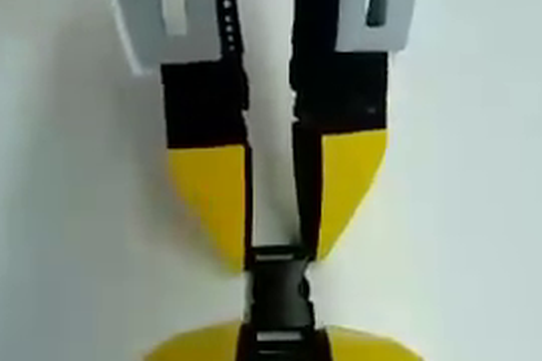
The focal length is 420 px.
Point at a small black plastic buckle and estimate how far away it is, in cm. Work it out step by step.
Pixel: (282, 317)
Endpoints: (249, 308), (312, 308)
Size in pixels = 312 - 249 = 63 px
Real size ≈ 1.9 cm
Distance from the camera = focal length * real size / size in pixels = 420 * 1.9 / 63 = 12.7 cm
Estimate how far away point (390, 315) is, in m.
0.127
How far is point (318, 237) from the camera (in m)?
0.123
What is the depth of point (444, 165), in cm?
16.3
